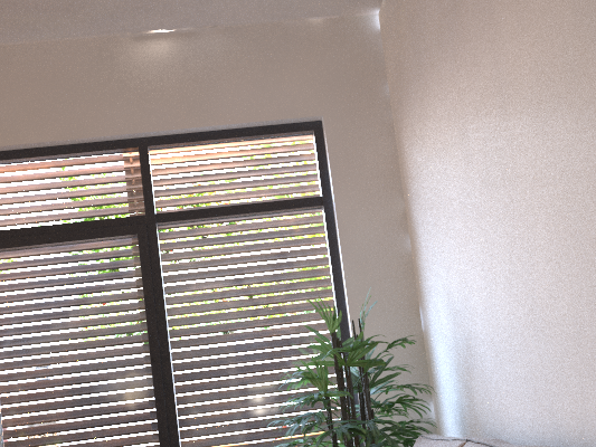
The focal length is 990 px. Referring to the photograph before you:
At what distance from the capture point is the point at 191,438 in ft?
19.8

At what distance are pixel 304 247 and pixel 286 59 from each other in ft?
3.92

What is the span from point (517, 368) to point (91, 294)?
3.03m

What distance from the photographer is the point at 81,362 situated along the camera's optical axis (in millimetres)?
6082

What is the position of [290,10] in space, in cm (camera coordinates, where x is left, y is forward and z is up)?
(4, 589, 125)

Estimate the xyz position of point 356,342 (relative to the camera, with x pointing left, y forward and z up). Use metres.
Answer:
(-0.31, 5.16, -0.62)

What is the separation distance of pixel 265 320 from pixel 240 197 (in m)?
0.80

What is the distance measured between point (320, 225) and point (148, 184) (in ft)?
3.63

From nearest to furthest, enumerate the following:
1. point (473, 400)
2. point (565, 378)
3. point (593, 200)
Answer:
point (593, 200), point (565, 378), point (473, 400)

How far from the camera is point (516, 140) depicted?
378 cm

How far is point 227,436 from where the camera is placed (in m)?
6.04

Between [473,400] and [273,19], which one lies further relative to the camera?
[273,19]

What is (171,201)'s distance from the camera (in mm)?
6301

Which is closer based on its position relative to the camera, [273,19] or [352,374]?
[352,374]

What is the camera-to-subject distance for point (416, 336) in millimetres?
6045

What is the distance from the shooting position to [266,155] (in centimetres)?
639

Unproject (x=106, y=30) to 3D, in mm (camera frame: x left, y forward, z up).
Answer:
(1107, 5887, 1118)

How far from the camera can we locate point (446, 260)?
5.19 meters

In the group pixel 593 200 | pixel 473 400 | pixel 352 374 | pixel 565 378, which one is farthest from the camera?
pixel 352 374

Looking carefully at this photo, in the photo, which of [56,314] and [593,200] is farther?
[56,314]

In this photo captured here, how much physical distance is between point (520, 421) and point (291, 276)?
241 cm

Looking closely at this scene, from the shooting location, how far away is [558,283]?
11.3 feet

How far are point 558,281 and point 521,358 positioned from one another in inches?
25.5
